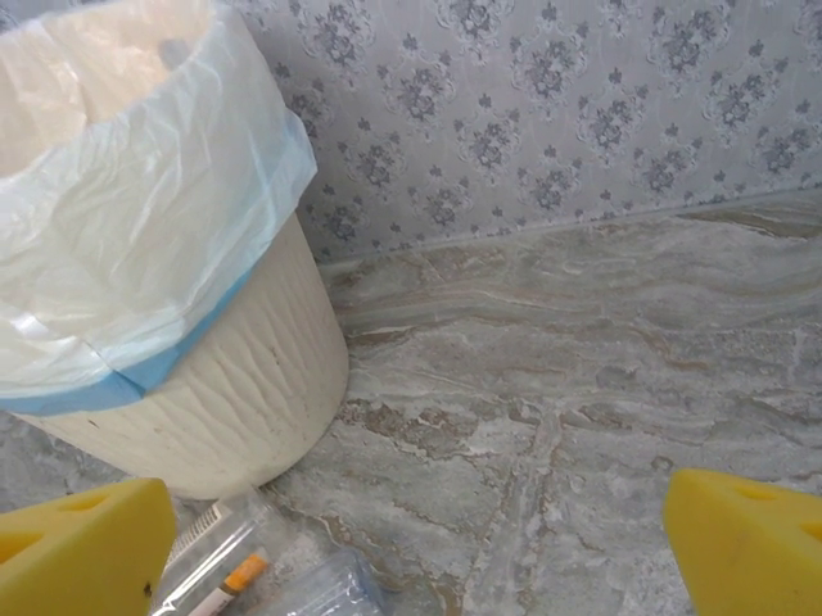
After spinning the image half a turn, is the translucent white bag at [158, 166] on the left-hand side?

no

Which way must the camera pan, left or right, for the translucent white bag at [158, 166] to arrive at the middle of the frame?

left

